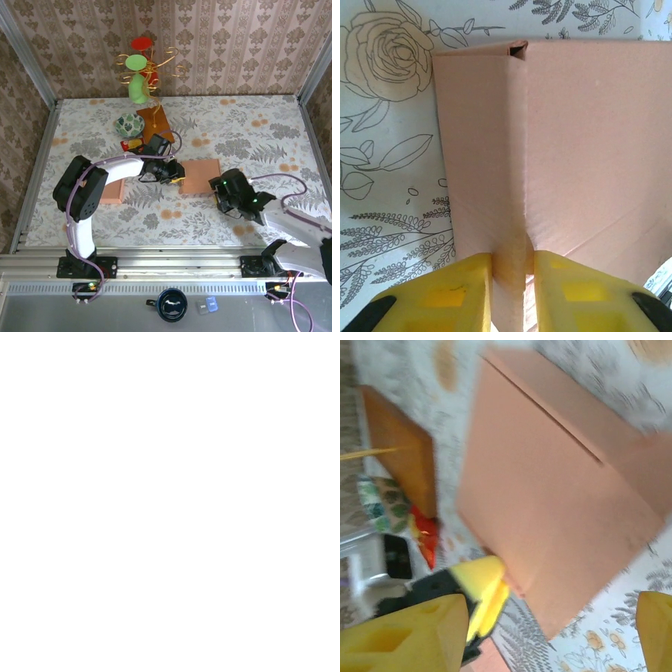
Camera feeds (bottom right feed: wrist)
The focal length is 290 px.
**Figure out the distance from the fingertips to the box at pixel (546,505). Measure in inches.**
Approximately 3.3 inches

